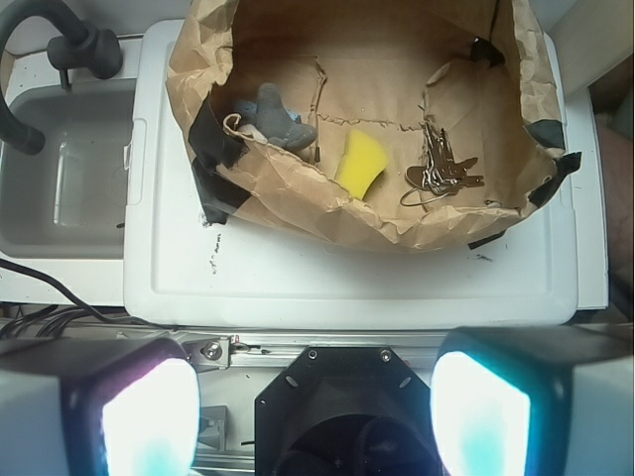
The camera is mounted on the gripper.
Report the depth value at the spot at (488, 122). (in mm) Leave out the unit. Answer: 297
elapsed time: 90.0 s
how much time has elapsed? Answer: 90.0 s have elapsed.
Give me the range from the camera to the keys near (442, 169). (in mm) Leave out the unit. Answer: 291
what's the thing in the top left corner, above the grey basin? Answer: It's a dark grey tap.
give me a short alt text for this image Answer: A torn-open brown paper bag with a few small items in it, on a white surface beside a grey sink.
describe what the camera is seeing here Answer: The view looks down on an open brown paper bag patched with black tape, holding a yellow sponge, a bunch of keys and a grey soft-looking object, with a sink to the left and glowing gripper fingers at the bottom.
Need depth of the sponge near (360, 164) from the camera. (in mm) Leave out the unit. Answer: 276
